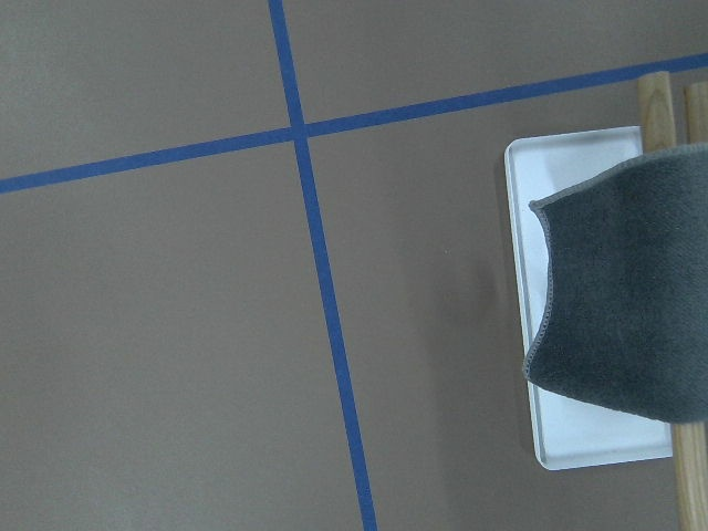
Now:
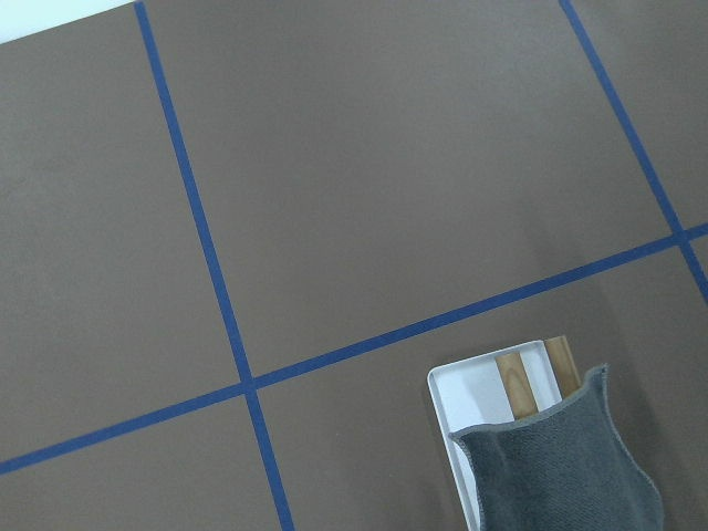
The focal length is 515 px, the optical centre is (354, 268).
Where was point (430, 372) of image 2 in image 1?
[510, 145]
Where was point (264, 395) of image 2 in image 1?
[315, 144]
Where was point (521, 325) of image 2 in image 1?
[624, 109]
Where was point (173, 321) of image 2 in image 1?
[217, 44]
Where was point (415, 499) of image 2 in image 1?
[468, 280]
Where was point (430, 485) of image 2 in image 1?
[487, 267]
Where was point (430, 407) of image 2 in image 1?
[502, 186]
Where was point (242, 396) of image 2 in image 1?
[291, 142]
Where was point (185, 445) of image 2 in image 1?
[221, 187]
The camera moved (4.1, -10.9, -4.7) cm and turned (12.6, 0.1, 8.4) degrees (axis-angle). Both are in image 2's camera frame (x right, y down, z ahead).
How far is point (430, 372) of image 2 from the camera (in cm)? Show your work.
In image 1: (510, 145)
Lens distortion: small
With the camera's turn undone = (510, 145) rotated by (-12.6, -0.1, -8.4) degrees = (493, 240)
Disparity in y = 240 - 372 = -132 px
Pixels from centre = 240 - 268 = -28 px
Depth = (focal length × move down - pixels from centre × move ahead) / disparity = (515 × (-10.9) - (-28) × (-4.7)) / (-132) = (-5613.5 - 131.6) / (-132) = -5745.1 / (-132) = 43.5 cm
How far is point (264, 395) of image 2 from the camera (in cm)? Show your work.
In image 1: (315, 144)
Lens distortion: small
With the camera's turn undone = (315, 144) rotated by (-12.6, -0.1, -8.4) degrees = (306, 266)
Disparity in y = 266 - 395 = -129 px
Pixels from centre = 266 - 268 = -2 px
Depth = (focal length × move down - pixels from centre × move ahead) / disparity = (515 × (-10.9) - (-2) × (-4.7)) / (-129) = (-5613.5 - 9.4) / (-129) = -5622.9 / (-129) = 43.6 cm
